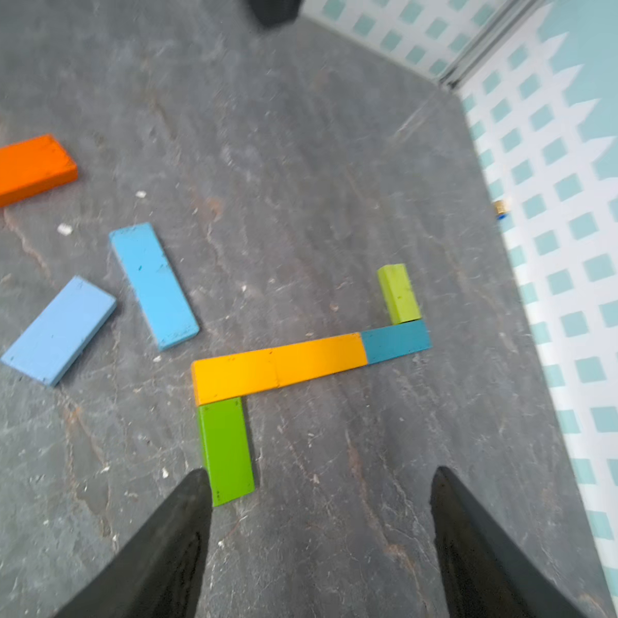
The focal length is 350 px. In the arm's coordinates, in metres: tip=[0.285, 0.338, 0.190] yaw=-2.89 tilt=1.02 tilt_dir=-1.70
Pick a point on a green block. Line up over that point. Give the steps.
Green block: at (225, 449)
Where the gripper would land: (189, 484)
Gap right in the image ≈ 0.017 m
Gap up in the image ≈ 0.021 m
Image right, in the arm's axes = (cos(yaw), sin(yaw)) = (cos(-2.89), sin(-2.89)) = (-0.969, -0.249)
Image up, in the arm's axes = (-sin(yaw), cos(yaw)) = (0.249, -0.969)
Move = gap right × image right + gap up × image up = 0.017 × (-0.969, -0.249) + 0.021 × (0.249, -0.969) = (-0.011, -0.025) m
Target = tip + move = (0.285, 0.338) + (-0.011, -0.025) = (0.274, 0.313) m
Distance to move = √((-0.011)² + (-0.025)²) = 0.027 m
Lined up already (within 0.02 m)? 0.027 ≥ 0.02, so no
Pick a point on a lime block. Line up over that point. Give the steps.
Lime block: at (398, 294)
Where the gripper would land: (189, 484)
Gap right in the image ≈ 0.184 m
Gap up in the image ≈ 0.171 m
Image right, in the arm's axes = (cos(yaw), sin(yaw)) = (cos(-2.89), sin(-2.89)) = (-0.969, -0.249)
Image up, in the arm's axes = (-sin(yaw), cos(yaw)) = (0.249, -0.969)
Move = gap right × image right + gap up × image up = 0.184 × (-0.969, -0.249) + 0.171 × (0.249, -0.969) = (-0.136, -0.212) m
Target = tip + move = (0.285, 0.338) + (-0.136, -0.212) = (0.149, 0.126) m
Distance to move = √((-0.136)² + (-0.212)²) = 0.252 m
Lined up already (within 0.02 m)? 0.252 ≥ 0.02, so no
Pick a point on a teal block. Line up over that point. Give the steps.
Teal block: at (395, 340)
Where the gripper would land: (189, 484)
Gap right in the image ≈ 0.176 m
Gap up in the image ≈ 0.121 m
Image right, in the arm's axes = (cos(yaw), sin(yaw)) = (cos(-2.89), sin(-2.89)) = (-0.969, -0.249)
Image up, in the arm's axes = (-sin(yaw), cos(yaw)) = (0.249, -0.969)
Move = gap right × image right + gap up × image up = 0.176 × (-0.969, -0.249) + 0.121 × (0.249, -0.969) = (-0.140, -0.161) m
Target = tip + move = (0.285, 0.338) + (-0.140, -0.161) = (0.145, 0.177) m
Distance to move = √((-0.140)² + (-0.161)²) = 0.213 m
Lined up already (within 0.02 m)? 0.213 ≥ 0.02, so no
